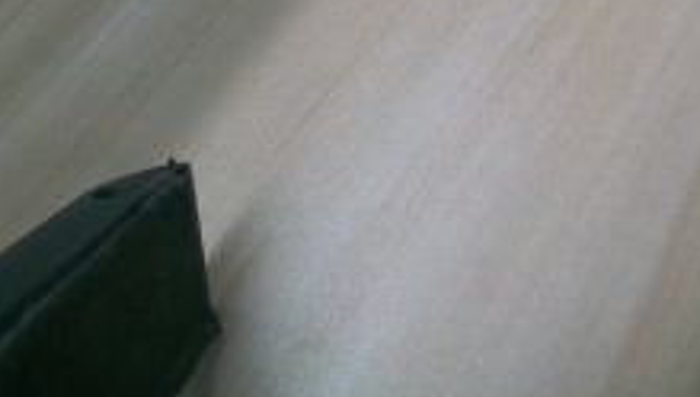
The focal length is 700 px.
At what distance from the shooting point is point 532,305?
0.415ft

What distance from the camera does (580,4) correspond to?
0.147m

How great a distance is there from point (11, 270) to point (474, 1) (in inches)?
4.39

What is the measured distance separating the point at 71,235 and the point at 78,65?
99mm

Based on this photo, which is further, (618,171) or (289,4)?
(289,4)

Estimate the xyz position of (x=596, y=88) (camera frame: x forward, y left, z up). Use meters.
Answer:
(0.139, -0.052, 0.023)

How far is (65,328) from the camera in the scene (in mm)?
73

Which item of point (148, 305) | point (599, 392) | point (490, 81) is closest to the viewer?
point (148, 305)

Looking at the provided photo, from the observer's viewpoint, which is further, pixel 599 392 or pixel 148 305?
pixel 599 392

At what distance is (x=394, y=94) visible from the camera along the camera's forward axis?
0.486 feet

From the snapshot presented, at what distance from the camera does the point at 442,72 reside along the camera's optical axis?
0.484 ft

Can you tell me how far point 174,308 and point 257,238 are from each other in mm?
49

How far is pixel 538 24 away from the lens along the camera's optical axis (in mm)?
147

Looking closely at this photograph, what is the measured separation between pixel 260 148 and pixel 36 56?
60mm

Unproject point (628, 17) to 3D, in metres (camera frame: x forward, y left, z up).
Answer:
(0.143, -0.061, 0.040)

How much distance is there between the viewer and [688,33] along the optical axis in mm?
139

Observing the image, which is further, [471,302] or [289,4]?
[289,4]

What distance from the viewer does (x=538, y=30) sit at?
146mm

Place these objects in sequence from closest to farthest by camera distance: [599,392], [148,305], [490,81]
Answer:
[148,305]
[599,392]
[490,81]

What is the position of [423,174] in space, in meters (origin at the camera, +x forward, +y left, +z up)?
(0.140, -0.015, 0.005)

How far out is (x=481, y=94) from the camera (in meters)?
0.144
